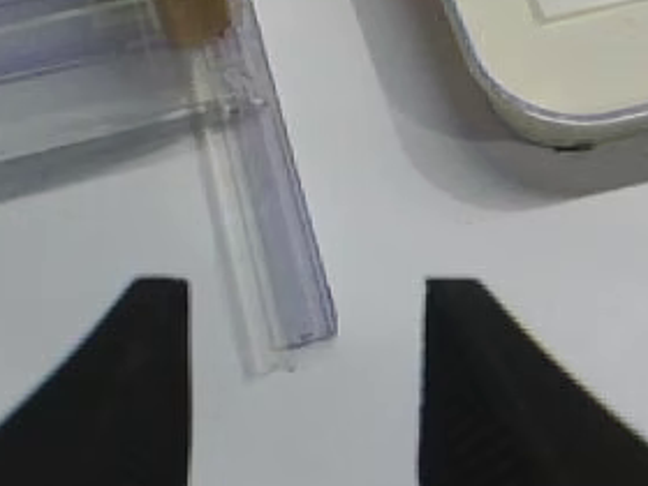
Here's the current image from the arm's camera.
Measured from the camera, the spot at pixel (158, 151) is 325 mm away.
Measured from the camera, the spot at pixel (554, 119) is 306 mm away.
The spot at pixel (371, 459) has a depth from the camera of 284 mm.
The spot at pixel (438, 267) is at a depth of 306 mm.
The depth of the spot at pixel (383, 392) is 291 mm.
